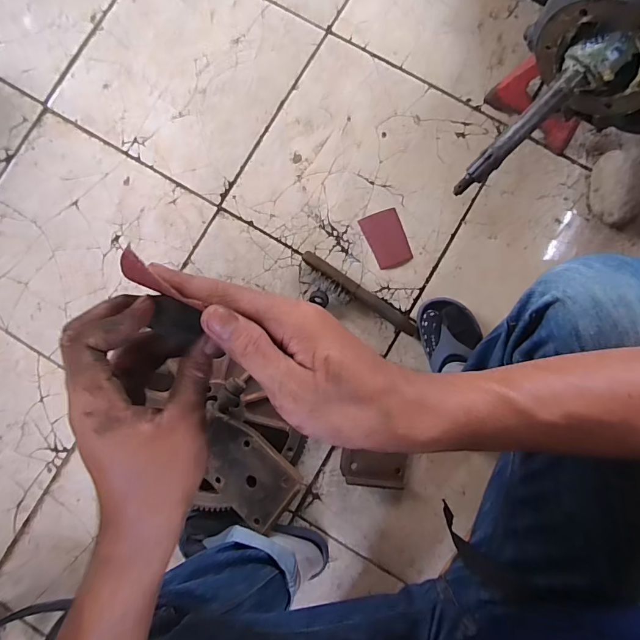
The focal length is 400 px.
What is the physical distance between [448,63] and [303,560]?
90.4 centimetres

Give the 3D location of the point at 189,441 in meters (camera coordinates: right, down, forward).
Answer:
(-0.070, 0.065, 0.217)

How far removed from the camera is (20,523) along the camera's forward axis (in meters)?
0.705

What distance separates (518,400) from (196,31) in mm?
905

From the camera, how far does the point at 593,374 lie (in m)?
0.217

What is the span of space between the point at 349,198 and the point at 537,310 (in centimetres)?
50.4

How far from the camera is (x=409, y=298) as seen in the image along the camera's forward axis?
28.84 inches

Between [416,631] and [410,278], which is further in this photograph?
[410,278]

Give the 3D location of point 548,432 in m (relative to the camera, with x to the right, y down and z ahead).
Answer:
(0.120, 0.059, 0.213)

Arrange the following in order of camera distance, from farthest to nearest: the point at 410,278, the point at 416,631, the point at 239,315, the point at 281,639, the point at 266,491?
the point at 410,278 > the point at 266,491 > the point at 416,631 > the point at 281,639 > the point at 239,315

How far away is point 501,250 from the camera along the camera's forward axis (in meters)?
0.739

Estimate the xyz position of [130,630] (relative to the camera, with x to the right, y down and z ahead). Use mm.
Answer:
(-103, 169, 220)

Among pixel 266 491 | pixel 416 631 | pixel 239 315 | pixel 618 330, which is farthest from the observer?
pixel 266 491

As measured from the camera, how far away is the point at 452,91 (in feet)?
2.507

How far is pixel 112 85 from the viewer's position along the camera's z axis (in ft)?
2.566

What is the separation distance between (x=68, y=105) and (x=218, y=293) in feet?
2.733

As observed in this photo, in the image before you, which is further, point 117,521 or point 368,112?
point 368,112

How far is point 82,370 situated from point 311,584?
0.652m

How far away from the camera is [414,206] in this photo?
746mm

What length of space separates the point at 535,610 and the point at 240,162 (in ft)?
2.533

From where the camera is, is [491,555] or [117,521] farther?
[491,555]

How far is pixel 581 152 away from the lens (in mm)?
751

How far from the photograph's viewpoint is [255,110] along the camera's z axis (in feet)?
2.535
